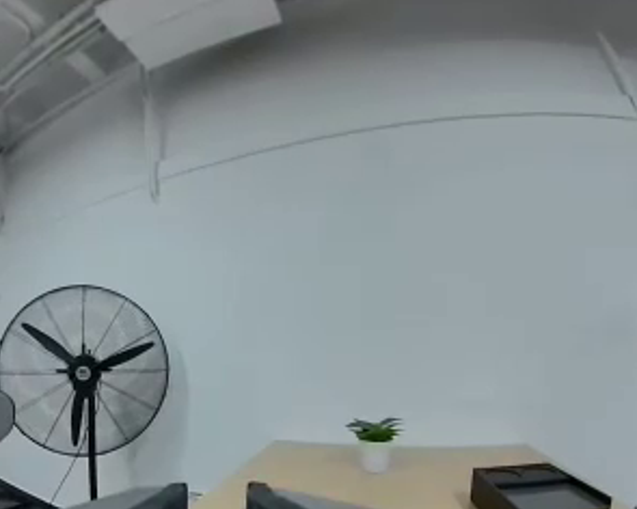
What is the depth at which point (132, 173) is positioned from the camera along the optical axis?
174.0 centimetres

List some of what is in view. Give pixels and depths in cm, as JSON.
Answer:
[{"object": "plant", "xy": [372, 432], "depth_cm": 89.3}]

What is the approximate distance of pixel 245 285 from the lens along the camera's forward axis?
55.99 inches

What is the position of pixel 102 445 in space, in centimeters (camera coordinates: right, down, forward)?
(-90.4, 81.4, 103.2)

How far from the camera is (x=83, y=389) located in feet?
3.352

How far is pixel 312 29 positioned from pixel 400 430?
2.108m

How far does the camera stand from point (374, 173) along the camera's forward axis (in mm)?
1493

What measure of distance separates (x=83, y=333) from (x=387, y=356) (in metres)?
1.265

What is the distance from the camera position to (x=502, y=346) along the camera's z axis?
1208 mm

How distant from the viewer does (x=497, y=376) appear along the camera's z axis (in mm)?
1176

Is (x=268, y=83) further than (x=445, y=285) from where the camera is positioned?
Yes

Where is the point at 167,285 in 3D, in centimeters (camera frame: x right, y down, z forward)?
(-73.5, 13.8, 148.3)

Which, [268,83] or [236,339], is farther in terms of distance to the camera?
[268,83]

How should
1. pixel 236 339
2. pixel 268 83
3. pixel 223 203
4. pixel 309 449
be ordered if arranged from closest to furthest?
pixel 309 449 < pixel 236 339 < pixel 223 203 < pixel 268 83

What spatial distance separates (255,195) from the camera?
1.551 metres

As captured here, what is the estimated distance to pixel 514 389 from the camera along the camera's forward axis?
1.152 m

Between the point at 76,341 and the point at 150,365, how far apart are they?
34.4cm

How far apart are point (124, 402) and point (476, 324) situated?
58.80 inches
